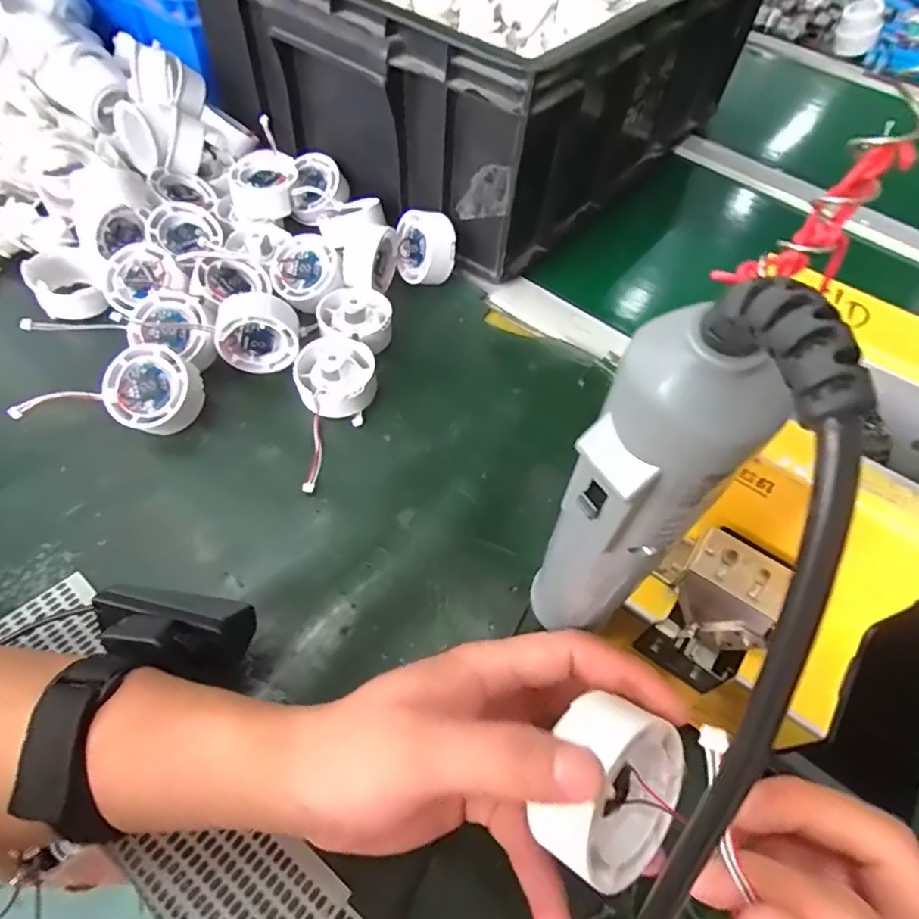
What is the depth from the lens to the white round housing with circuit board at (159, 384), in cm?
37.8
